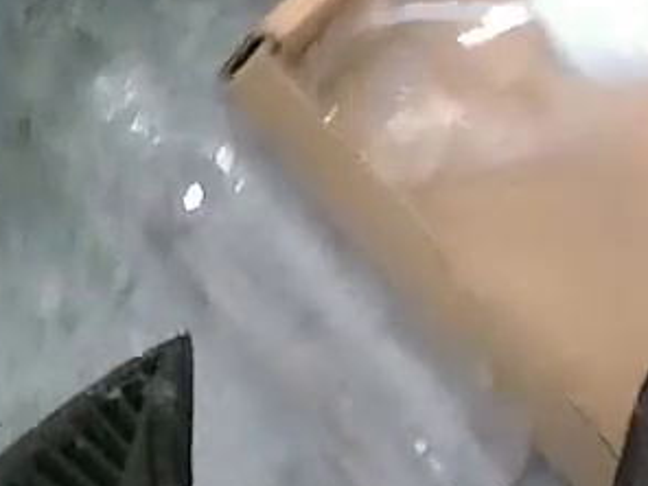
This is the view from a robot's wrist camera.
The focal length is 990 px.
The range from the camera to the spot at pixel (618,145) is 25.3 cm.
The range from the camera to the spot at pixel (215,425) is 22.2 cm.
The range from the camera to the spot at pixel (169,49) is 22.2 cm.
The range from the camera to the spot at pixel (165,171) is 22.1 cm.
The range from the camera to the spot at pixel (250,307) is 22.5 cm.
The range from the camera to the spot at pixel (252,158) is 22.7 cm.
